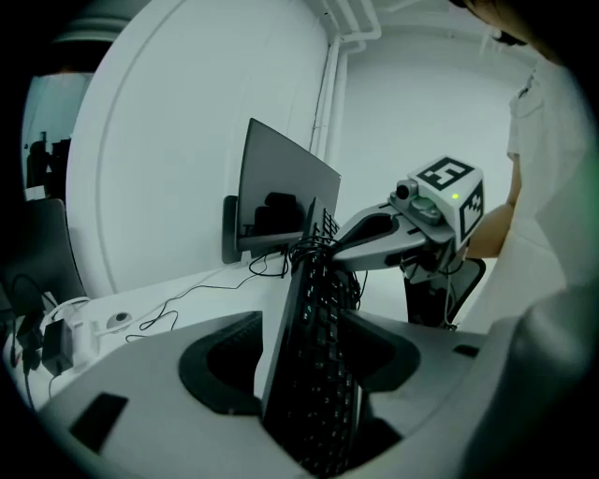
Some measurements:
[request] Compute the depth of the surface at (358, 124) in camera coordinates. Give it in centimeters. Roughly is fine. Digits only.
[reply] 89
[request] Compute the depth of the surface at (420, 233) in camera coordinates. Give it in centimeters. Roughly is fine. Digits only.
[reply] 12
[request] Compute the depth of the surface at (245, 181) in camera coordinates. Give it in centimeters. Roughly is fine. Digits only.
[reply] 34
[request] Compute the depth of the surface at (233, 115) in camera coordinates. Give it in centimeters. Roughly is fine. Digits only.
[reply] 41
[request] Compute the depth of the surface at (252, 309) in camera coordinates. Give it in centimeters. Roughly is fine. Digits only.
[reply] 32
